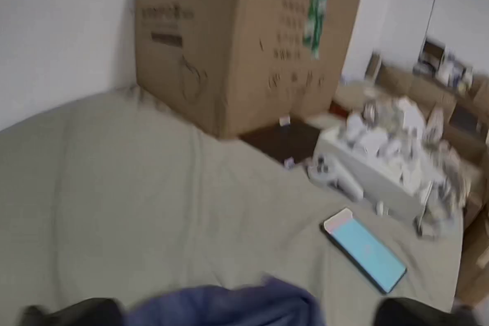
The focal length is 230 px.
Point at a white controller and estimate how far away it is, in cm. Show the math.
Position in the image: (325, 171)
Endpoints: (310, 163), (362, 187)
Span in the image = sqrt((362 - 310)^2 + (187 - 163)^2) = 57 px
True span ≈ 12.3 cm
Distance = focal length * true span / span in the image = 230 * 12.3 / 57 = 49.6 cm
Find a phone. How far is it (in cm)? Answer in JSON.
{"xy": [342, 228], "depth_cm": 38.5}
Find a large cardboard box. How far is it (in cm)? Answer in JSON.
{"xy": [229, 48], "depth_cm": 42.7}
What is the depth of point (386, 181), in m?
0.434
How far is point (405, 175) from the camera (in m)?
0.477
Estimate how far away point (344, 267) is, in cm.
33.0
